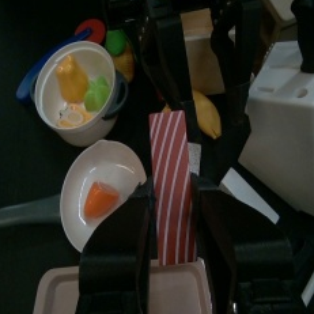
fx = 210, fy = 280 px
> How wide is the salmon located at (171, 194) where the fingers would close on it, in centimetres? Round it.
About 2cm
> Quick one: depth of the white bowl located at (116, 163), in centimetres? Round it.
About 30cm
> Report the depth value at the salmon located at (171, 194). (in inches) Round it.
About 5in
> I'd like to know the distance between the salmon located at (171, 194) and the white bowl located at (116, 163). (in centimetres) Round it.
About 19cm
